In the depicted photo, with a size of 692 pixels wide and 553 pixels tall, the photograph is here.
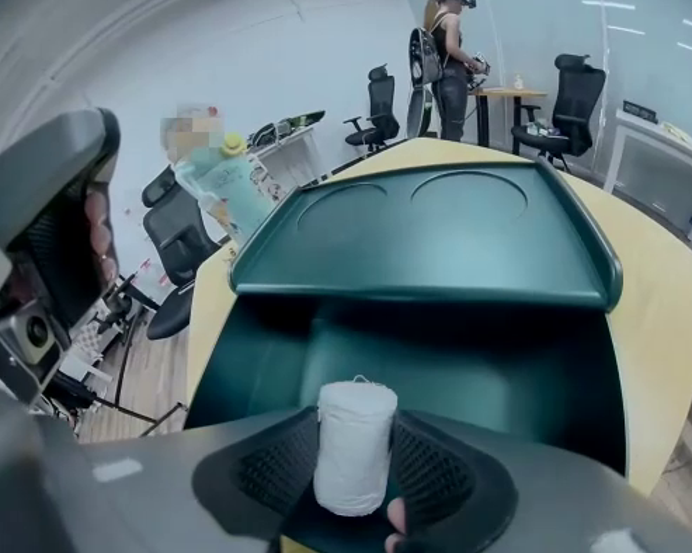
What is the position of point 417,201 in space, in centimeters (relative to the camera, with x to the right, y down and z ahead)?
(5.0, -5.4, 14.4)

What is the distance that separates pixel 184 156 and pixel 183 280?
1313 mm

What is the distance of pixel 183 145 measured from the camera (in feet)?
0.54

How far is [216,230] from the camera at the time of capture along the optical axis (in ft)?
7.98

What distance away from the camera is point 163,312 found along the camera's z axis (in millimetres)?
954

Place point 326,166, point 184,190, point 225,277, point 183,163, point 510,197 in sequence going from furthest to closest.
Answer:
point 326,166 → point 184,190 → point 225,277 → point 183,163 → point 510,197

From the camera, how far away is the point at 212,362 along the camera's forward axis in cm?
12.1

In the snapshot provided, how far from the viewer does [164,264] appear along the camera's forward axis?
3.747 ft

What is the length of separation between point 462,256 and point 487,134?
7.443 feet

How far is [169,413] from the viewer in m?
0.97

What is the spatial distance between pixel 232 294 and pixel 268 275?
15.8cm

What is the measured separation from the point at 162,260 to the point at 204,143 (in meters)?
1.43

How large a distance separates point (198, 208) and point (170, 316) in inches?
25.58

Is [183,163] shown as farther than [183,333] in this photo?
No

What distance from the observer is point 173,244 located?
1.11m

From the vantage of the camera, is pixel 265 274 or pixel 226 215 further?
pixel 226 215

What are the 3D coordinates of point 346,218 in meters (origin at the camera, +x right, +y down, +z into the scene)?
(0.000, -0.044, 0.159)

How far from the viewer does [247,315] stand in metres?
0.15

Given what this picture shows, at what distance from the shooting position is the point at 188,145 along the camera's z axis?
166mm

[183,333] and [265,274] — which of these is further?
[183,333]

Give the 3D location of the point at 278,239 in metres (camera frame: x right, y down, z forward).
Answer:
(-0.056, -0.031, 0.172)

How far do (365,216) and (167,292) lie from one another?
3.04m

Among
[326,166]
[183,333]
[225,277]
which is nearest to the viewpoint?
[225,277]
